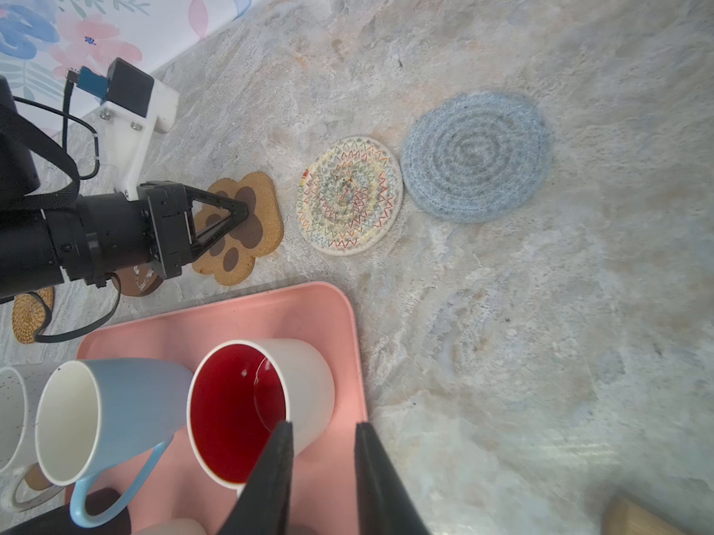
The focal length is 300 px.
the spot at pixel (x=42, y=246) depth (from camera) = 180 mm
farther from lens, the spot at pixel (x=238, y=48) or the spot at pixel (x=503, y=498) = the spot at pixel (x=238, y=48)
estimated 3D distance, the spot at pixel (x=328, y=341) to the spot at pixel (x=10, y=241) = 228 mm
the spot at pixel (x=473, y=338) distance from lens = 234 mm
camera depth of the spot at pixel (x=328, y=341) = 264 mm
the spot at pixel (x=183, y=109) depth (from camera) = 394 mm
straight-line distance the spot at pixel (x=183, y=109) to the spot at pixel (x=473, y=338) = 443 mm
